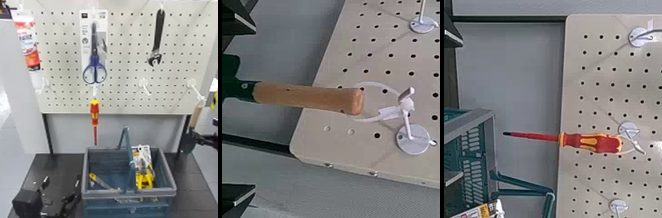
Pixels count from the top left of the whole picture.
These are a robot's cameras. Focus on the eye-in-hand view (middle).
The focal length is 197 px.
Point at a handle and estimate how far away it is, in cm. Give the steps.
Position in the image: (305, 95)
Opposite edges: (307, 107), (309, 86)
Size in pixels = √((309 − 307)² + (107 − 86)²) = 21 px
Real size ≈ 1.6 cm
Depth = focal length × real size ÷ size in pixels = 197 × 1.6 ÷ 21 = 15.0 cm
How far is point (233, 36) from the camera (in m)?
0.422
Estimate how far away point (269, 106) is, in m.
0.310
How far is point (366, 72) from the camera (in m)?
0.259
